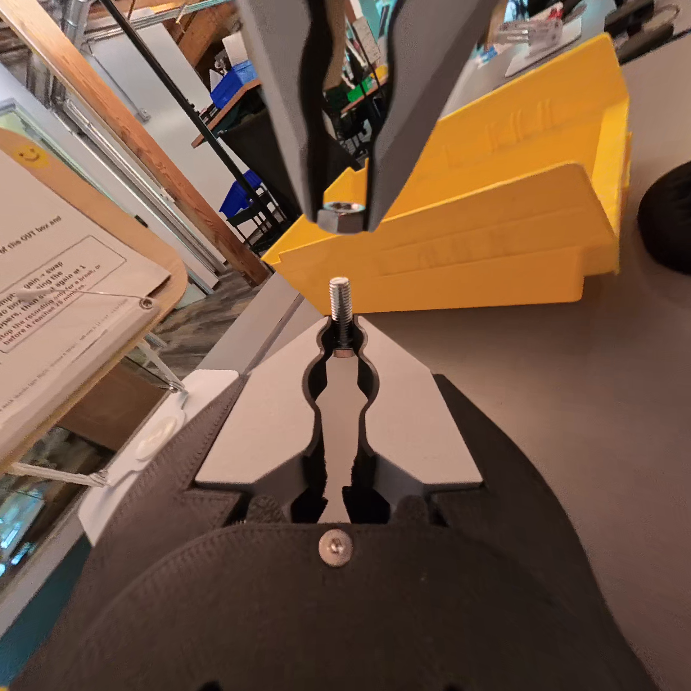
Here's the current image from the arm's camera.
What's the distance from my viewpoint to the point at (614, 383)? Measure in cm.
15.7
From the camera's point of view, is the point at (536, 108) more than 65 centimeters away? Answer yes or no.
no
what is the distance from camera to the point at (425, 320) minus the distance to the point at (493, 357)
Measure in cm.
6.4
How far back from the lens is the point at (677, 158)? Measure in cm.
24.1
